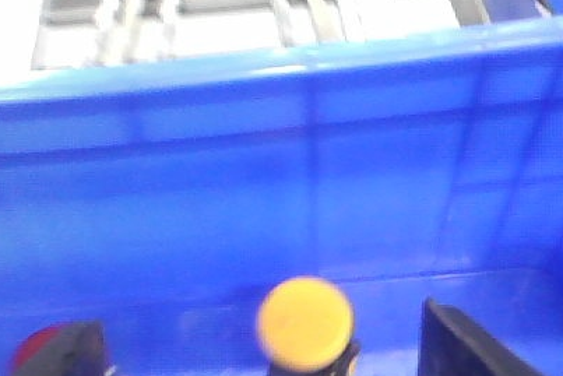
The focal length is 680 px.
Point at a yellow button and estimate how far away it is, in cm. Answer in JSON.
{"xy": [305, 317], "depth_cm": 28.0}
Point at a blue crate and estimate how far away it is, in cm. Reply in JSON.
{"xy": [505, 172], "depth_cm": 30.4}
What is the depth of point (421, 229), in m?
0.334
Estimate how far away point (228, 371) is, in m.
0.347
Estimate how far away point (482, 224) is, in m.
0.333
